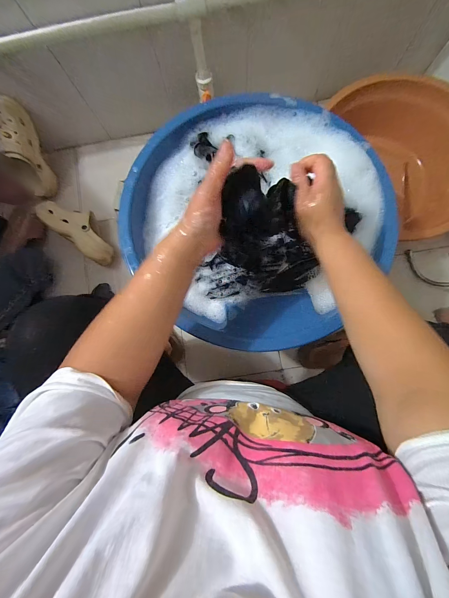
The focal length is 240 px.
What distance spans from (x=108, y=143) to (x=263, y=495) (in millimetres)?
1135

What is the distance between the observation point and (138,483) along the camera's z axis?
6.74 inches

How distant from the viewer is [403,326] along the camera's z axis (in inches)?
10.40

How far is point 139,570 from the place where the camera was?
0.443 feet

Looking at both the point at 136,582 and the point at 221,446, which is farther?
the point at 221,446

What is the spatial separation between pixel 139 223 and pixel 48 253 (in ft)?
1.61

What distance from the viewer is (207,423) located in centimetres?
21.2

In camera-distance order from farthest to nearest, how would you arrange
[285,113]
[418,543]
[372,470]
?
1. [285,113]
2. [372,470]
3. [418,543]

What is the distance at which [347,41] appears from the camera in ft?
2.35

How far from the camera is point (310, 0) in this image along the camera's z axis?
62.0cm

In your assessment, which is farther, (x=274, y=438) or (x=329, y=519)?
(x=274, y=438)

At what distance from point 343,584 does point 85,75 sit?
1091 millimetres

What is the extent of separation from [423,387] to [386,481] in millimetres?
104

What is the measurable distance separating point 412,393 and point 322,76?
100.5cm

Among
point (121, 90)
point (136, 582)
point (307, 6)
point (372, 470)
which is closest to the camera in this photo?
point (136, 582)

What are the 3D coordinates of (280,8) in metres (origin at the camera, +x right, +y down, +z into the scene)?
(0.142, -0.743, 0.612)

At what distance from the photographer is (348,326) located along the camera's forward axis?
0.31 m

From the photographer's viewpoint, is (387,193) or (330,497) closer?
(330,497)

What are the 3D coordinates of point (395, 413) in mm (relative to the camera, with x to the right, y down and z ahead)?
(184, 123, 257)

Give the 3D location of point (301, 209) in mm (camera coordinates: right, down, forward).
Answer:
(100, -115, 309)

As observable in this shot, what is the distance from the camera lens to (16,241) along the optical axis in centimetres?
73.6

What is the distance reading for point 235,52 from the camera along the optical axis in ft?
2.23

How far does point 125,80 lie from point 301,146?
0.68 m
